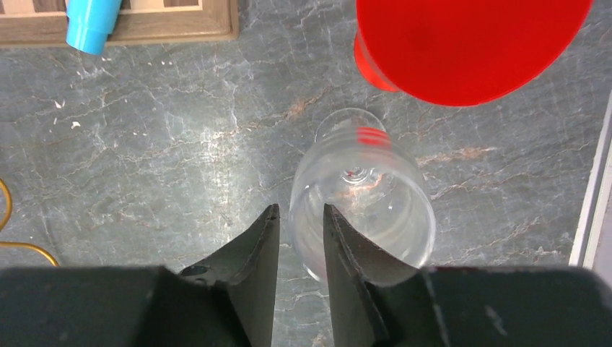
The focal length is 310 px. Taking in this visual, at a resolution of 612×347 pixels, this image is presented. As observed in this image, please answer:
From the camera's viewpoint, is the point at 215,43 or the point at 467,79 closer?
the point at 467,79

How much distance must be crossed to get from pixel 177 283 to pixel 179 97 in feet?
0.975

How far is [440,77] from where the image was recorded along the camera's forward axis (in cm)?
12.4

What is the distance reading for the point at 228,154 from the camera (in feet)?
1.021

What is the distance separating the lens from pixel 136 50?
0.295m

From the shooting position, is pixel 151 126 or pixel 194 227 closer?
pixel 151 126

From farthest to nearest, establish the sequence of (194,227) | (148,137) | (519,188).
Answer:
(194,227) > (148,137) > (519,188)

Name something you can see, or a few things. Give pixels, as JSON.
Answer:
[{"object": "red glass", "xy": [462, 43]}]

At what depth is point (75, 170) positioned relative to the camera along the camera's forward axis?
33.4 centimetres

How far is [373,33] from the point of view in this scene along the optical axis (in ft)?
0.397

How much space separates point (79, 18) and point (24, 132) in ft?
0.557

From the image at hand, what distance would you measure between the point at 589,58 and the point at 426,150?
148 millimetres

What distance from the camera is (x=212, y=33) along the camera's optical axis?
0.861 ft

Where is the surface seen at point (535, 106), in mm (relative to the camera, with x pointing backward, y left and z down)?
(-271, -203, -60)

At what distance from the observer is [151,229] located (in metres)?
0.342

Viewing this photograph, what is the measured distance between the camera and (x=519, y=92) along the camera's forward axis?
27.0cm

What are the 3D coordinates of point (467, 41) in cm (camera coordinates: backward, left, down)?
(-12.4, -6.5, -5.3)
